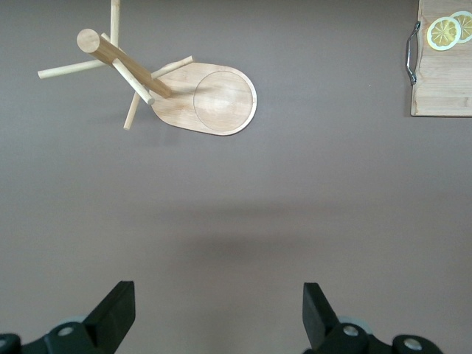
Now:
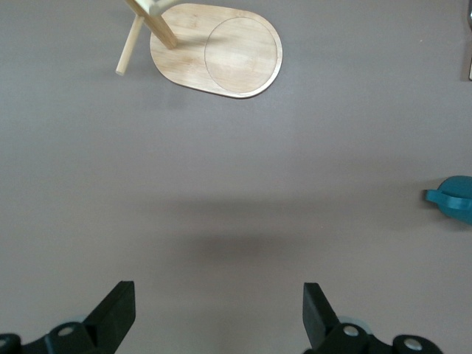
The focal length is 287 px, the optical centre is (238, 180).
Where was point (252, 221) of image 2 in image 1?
[237, 237]
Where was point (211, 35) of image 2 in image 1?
[198, 86]
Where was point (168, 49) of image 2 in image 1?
[164, 98]
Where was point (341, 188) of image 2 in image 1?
[311, 207]
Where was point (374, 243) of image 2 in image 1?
[341, 253]
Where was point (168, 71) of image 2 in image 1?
[164, 116]
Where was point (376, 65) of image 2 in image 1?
[334, 105]
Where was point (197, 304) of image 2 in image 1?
[193, 308]
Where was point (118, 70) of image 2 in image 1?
[125, 127]
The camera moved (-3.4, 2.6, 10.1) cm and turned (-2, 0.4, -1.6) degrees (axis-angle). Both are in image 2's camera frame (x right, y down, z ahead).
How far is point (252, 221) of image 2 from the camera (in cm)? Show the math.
In image 1: (237, 237)
Lens distortion: small
With the camera's turn undone = (237, 237) rotated by (2, -0.4, 1.6) degrees = (234, 227)
Shift in x = 234 − 252 = -18 px
Pixels from centre = 234 − 238 = -4 px
Depth = (focal length × move right − pixels from centre × move ahead) / shift = (287 × (-3.4) − (-4) × 10.1) / (-18) = (-975.8 − (-40.4)) / (-18) = -935.4 / (-18) = 52.0 cm
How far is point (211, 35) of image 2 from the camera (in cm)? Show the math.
In image 1: (198, 86)
Lens distortion: small
With the camera's turn undone = (198, 86) rotated by (2, -0.4, 1.6) degrees = (198, 74)
Shift in y = 74 − 35 = 39 px
Pixels from centre = 74 − 180 = -106 px
Depth = (focal length × move down − pixels from centre × move ahead) / shift = (287 × 2.6 − (-106) × 10.1) / 39 = (746.2 − (-1070.6)) / 39 = 1816.8 / 39 = 46.6 cm
